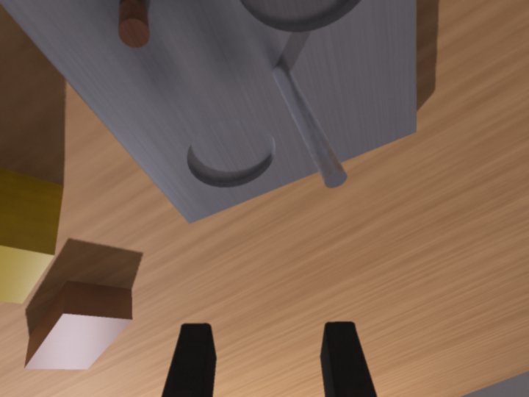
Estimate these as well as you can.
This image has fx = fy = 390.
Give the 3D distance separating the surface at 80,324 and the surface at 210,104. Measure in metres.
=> 0.139
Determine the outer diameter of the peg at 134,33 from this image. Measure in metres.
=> 0.008
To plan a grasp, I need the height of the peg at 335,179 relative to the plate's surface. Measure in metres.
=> 0.052
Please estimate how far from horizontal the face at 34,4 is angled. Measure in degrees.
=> 0
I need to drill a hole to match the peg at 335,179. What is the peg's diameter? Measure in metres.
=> 0.006
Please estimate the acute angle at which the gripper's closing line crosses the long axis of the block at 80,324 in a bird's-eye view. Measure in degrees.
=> 51
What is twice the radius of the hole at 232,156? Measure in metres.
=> 0.035
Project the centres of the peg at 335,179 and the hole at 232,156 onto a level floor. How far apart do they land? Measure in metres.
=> 0.039
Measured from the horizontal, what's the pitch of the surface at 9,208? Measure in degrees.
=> 90
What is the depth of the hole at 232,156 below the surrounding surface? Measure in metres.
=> 0.003
